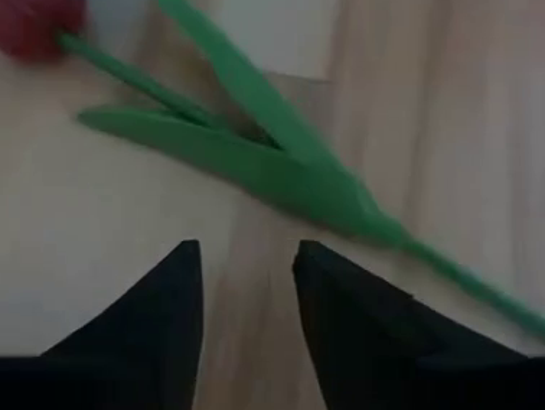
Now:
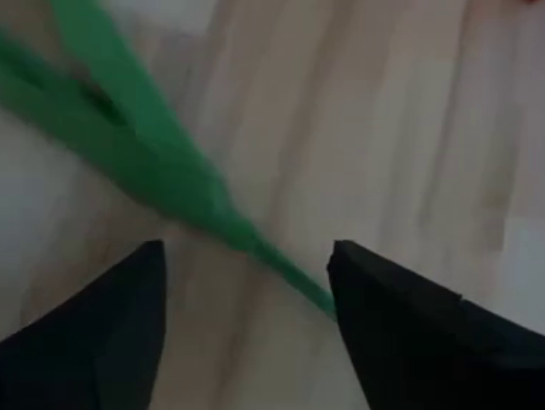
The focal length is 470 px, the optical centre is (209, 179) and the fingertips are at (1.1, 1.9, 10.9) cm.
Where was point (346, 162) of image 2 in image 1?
[467, 163]
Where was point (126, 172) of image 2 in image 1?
[281, 192]
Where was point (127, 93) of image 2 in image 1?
[274, 127]
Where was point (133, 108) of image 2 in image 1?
[280, 134]
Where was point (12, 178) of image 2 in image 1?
[188, 210]
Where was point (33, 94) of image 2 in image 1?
[203, 133]
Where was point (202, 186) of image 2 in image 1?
[348, 193]
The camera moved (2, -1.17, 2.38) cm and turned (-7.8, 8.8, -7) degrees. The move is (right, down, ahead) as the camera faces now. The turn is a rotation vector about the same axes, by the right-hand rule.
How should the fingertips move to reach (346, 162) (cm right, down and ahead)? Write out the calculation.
Match in image 1: (467, 163)
Lens distortion: small
Without the rotation = (467, 163) rotated by (7.8, -8.8, 7) degrees = (385, 127)
Shift in x = 385 - 346 = 39 px
Pixels from centre = 385 - 209 = 176 px
Depth = (focal length · move right - pixels from centre · move ahead) / shift = (470 · 2 - 176 · 2.38) / 39 = (940 - 418.88) / 39 = 521.12 / 39 = 13.4 cm
Right of the camera = (x - centre x) · depth / focal length = (346 - 209) · 13.4 / 470 = 3.9 cm
Down from the camera = (y - centre y) · depth / focal length = (162 - 179) · 13.4 / 470 = -0.5 cm
Offset = (right, down, depth) - fingertips = (3.9, -0.5, 13.4) - (1.1, 1.9, 10.9) = (2.8, -2.4, 2.5) cm
Between the fingers? no
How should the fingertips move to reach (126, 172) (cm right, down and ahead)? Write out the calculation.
Match in image 1: (281, 192)
Lens distortion: small
Without the rotation = (281, 192) rotated by (7.8, -8.8, 7) degrees = (210, 132)
Shift in x = 210 - 126 = 84 px
Pixels from centre = 210 - 209 = 1 px
Depth = (focal length · move right - pixels from centre · move ahead) / shift = (470 · 2 - 1 · 2.38) / 84 = (940 - 2.38) / 84 = 937.62 / 84 = 11.2 cm
Right of the camera = (x - centre x) · depth / focal length = (126 - 209) · 11.2 / 470 = -2.0 cm
Down from the camera = (y - centre y) · depth / focal length = (172 - 179) · 11.2 / 470 = -0.2 cm
Offset = (right, down, depth) - fingertips = (-2.0, -0.2, 11.2) - (1.1, 1.9, 10.9) = (-3.1, -2.1, 0.3) cm
Between the fingers? maybe
